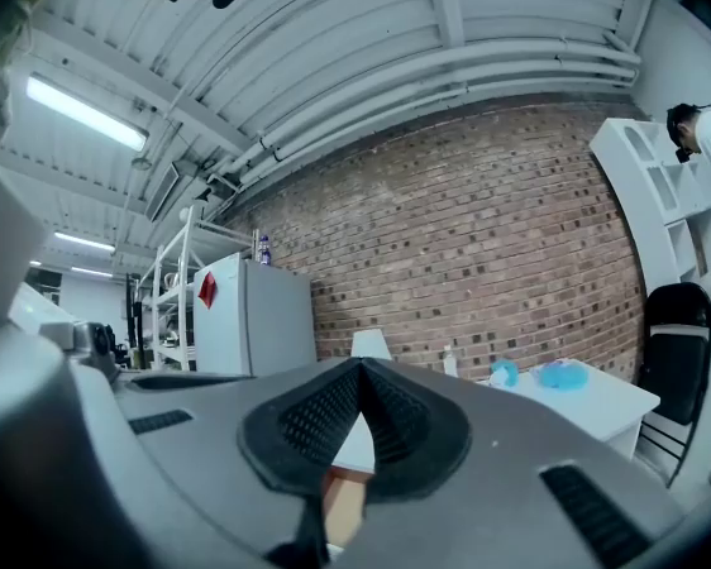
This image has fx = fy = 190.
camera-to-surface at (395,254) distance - 1097 mm
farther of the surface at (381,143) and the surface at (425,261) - The surface at (381,143)
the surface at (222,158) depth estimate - 1430 mm
